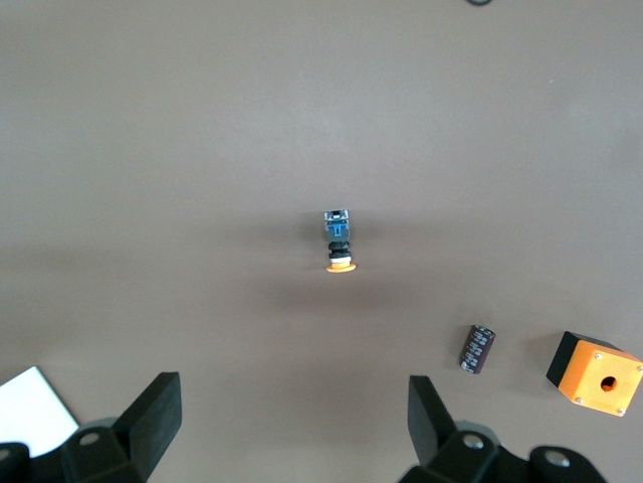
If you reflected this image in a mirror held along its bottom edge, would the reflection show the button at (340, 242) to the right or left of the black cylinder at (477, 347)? left
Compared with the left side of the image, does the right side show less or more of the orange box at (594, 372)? more
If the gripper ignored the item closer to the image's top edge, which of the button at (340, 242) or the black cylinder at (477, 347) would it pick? the black cylinder
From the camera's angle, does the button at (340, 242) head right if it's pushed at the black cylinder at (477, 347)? yes
